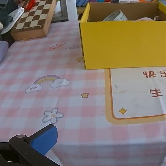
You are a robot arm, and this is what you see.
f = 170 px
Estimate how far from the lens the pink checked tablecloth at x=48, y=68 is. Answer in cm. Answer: I'd estimate 44.5 centimetres.
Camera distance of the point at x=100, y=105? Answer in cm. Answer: 31.8 centimetres.
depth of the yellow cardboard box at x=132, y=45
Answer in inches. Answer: 14.2 inches, roughly.
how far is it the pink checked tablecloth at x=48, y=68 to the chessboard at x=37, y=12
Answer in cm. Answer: Best guess: 33.3 centimetres.
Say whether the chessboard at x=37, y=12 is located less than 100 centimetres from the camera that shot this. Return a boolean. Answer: True
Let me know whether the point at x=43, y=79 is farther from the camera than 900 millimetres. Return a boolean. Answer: False
